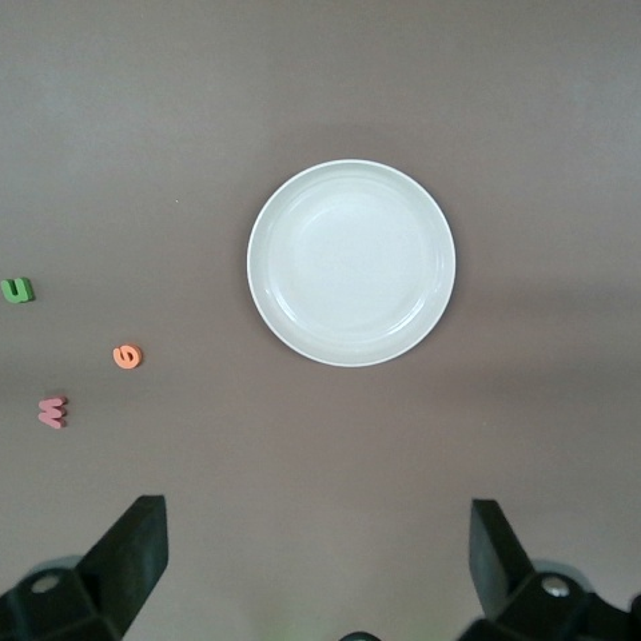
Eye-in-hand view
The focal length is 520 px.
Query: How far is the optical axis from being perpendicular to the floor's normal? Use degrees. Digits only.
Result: 74
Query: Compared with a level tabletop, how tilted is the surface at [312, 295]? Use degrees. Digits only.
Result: 2
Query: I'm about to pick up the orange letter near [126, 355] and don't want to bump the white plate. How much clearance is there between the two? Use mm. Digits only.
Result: 138
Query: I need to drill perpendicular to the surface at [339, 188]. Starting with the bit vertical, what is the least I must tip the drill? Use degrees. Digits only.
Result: 21
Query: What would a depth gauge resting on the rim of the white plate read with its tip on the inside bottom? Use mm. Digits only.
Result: 19
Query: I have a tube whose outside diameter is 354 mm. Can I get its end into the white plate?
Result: no
